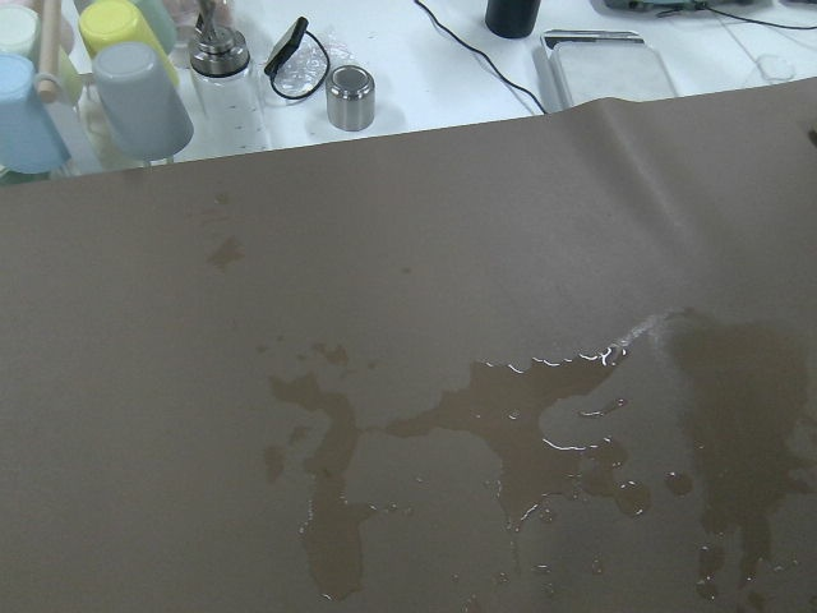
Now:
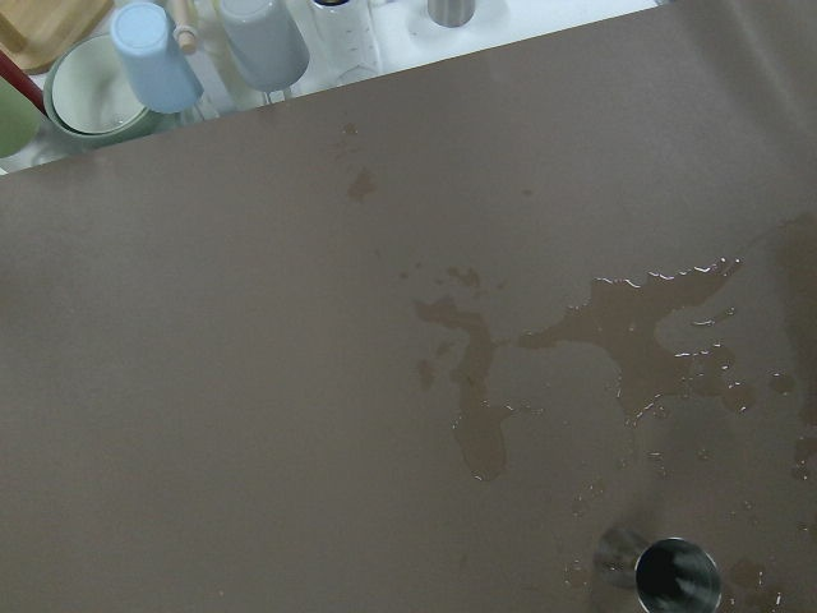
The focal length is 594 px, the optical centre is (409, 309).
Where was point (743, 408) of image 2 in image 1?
[639, 511]
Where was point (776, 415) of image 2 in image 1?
[676, 520]
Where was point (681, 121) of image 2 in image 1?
[563, 214]
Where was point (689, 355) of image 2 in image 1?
[578, 449]
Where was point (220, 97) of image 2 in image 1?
[86, 160]
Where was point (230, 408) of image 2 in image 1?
[17, 500]
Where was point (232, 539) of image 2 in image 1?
out of view
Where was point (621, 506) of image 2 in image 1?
out of view
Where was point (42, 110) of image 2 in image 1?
out of view
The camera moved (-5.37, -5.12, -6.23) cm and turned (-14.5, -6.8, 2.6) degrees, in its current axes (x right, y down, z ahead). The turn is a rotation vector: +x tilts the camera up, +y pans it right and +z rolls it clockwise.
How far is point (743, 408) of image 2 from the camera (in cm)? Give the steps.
In image 1: (639, 511)
Lens distortion: small
Corrected for the turn = (639, 511) rotated by (14.5, 6.8, -2.6) degrees = (716, 348)
Disparity in y = 348 - 408 = -60 px
Pixels from centre = 348 - 309 = 39 px
Depth = (focal length × move down - pixels from centre × move ahead) / disparity = (594 × (-5.12) - 39 × (-6.23)) / (-60) = (-3041.28 - (-242.97)) / (-60) = -2798.31 / (-60) = 46.6 cm
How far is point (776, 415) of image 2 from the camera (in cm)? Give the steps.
In image 1: (676, 520)
Lens distortion: small
Corrected for the turn = (676, 520) rotated by (14.5, 6.8, -2.6) degrees = (755, 355)
Disparity in y = 355 - 415 = -60 px
Pixels from centre = 355 - 309 = 46 px
Depth = (focal length × move down - pixels from centre × move ahead) / disparity = (594 × (-5.12) - 46 × (-6.23)) / (-60) = (-3041.28 - (-286.58)) / (-60) = -2754.7 / (-60) = 45.9 cm
